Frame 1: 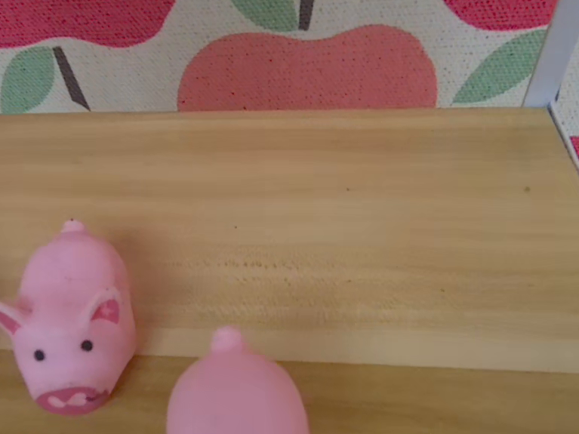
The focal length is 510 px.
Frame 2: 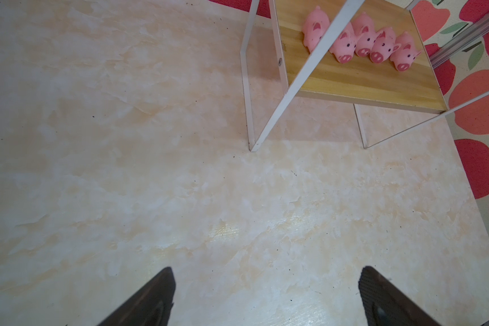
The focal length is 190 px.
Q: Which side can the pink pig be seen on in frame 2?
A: right
